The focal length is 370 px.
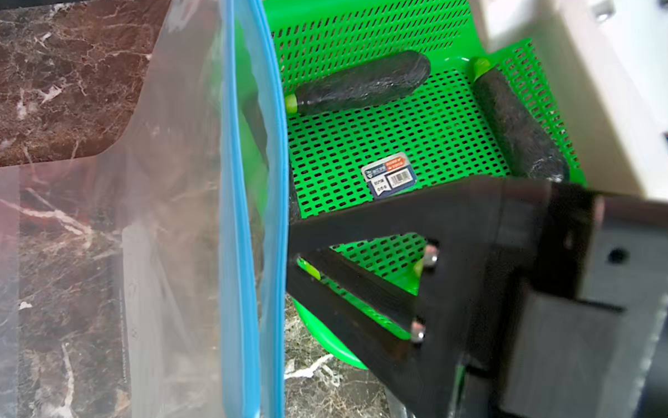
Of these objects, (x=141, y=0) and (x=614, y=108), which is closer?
(x=614, y=108)

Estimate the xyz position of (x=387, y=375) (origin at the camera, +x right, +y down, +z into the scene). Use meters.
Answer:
(0.016, 0.052, 0.126)

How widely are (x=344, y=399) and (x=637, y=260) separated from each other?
27.0cm

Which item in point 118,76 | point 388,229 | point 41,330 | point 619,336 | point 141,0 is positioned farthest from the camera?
point 141,0

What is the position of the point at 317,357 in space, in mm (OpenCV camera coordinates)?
(-16, 122, 323)

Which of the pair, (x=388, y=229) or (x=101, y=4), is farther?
(x=101, y=4)

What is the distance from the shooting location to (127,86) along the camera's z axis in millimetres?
326

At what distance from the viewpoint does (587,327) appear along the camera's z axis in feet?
0.34

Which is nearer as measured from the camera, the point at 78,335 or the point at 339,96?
the point at 78,335

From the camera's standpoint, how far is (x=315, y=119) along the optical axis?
1.300 ft

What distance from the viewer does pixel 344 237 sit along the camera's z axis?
13.5cm

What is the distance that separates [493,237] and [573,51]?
4.5 cm

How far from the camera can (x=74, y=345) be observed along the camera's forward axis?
0.801 ft

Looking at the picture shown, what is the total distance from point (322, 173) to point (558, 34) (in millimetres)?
272

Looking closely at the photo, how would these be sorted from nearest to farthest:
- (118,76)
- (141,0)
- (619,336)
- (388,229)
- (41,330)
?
(619,336) < (388,229) < (41,330) < (118,76) < (141,0)

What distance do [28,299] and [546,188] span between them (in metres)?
0.32

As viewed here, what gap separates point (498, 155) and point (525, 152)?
0.106 feet

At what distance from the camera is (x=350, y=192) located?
0.38 m

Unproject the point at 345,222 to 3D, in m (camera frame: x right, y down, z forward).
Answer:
(0.003, 0.005, 0.135)

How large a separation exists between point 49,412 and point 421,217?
287mm

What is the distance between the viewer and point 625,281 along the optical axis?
0.10 metres

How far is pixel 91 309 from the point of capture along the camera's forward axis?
257mm

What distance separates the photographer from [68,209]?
0.892 ft
